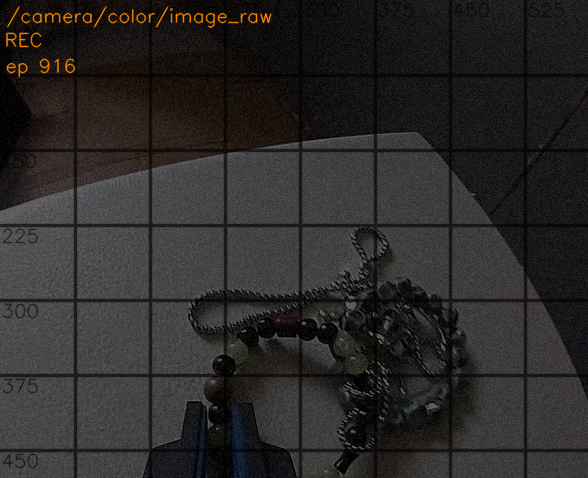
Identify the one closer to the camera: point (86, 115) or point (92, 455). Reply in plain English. Closer: point (92, 455)
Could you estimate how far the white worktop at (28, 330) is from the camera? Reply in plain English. 11.4 cm.
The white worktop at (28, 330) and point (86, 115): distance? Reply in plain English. Around 93.0 cm.
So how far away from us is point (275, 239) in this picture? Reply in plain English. Looks like 16.7 cm.
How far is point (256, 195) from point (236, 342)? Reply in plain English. Straight line: 7.7 cm.
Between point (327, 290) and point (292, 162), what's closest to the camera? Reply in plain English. Point (327, 290) sits closer.
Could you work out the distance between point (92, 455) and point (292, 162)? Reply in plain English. My estimate is 16.5 cm.
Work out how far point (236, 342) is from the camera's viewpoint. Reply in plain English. Point (236, 342) sits about 13.0 cm away.
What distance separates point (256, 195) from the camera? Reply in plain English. Depth: 18.1 cm.
